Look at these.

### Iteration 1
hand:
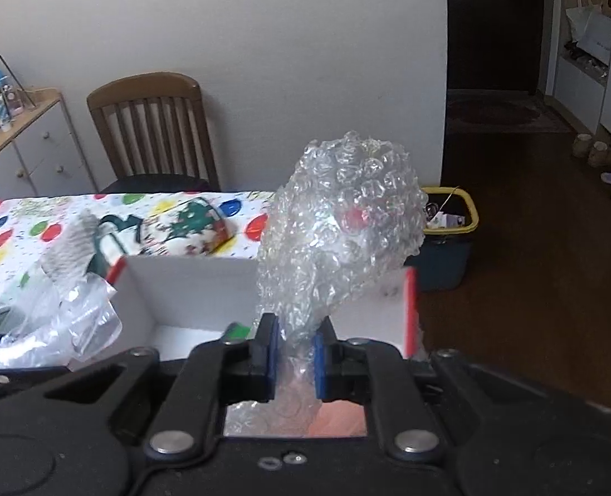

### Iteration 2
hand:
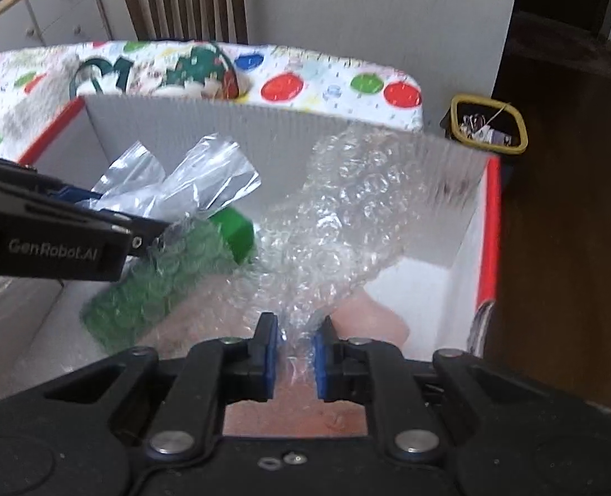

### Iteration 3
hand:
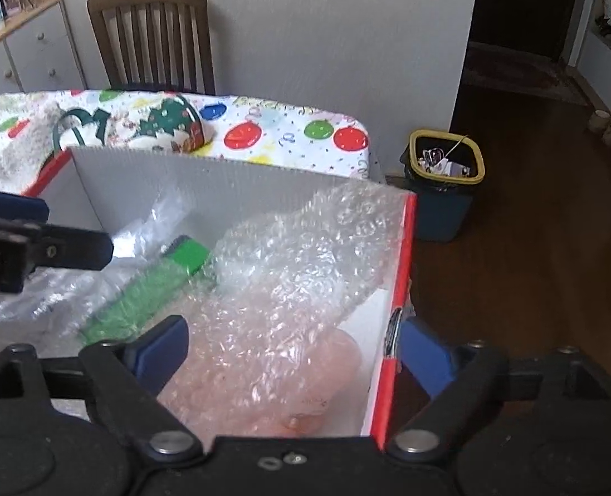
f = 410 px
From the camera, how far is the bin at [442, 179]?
110.9 cm
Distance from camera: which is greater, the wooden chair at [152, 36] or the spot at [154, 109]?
The wooden chair at [152, 36]
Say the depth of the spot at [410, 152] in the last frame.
116.4 cm
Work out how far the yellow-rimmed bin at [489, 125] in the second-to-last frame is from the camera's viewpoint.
112.9 cm
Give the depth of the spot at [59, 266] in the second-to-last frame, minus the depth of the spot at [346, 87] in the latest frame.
-109.3 cm
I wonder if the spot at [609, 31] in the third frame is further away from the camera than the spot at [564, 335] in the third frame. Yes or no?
Yes
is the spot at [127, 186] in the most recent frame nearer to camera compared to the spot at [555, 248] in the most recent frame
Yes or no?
Yes
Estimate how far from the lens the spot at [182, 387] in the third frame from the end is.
7.5 cm
